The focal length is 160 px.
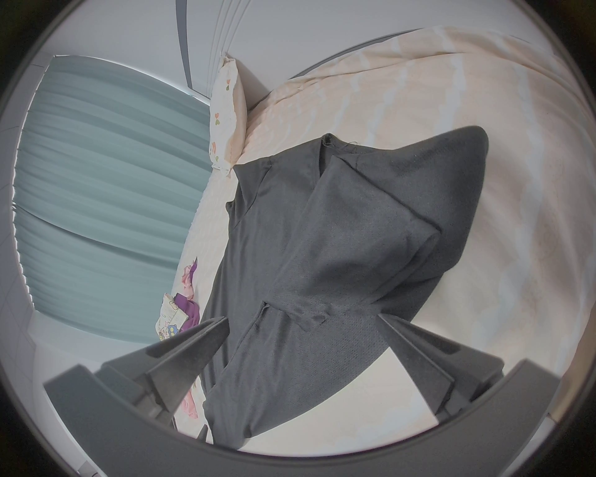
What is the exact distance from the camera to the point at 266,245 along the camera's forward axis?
0.225 metres

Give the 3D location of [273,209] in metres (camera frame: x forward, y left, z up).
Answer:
(0.237, 0.035, 0.043)

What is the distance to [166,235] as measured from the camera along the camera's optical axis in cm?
132.8

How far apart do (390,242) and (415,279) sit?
0.029 metres

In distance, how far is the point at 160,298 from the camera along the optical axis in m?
1.477

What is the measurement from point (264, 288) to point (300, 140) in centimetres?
24.5

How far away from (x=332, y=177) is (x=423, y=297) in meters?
0.128

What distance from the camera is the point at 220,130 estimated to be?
1.545 ft

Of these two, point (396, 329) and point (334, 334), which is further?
point (334, 334)

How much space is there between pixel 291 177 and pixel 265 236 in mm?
94

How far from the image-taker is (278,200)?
233 mm

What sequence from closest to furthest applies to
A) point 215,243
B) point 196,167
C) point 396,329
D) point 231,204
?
point 396,329, point 231,204, point 215,243, point 196,167

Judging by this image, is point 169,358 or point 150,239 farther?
point 150,239

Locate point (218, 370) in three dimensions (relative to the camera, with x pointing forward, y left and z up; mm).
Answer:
(235, 150, -253)

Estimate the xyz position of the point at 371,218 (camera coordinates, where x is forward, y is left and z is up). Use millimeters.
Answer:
(116, -57, 15)

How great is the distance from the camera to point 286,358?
14.1 cm

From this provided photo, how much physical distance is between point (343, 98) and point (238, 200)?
10.67 inches

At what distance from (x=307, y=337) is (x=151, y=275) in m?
2.047

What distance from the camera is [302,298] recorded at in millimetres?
143

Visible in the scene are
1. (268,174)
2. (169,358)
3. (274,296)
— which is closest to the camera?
(169,358)

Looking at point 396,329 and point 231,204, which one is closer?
point 396,329

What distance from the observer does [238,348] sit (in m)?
0.207

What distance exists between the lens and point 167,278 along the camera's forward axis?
147.8 cm
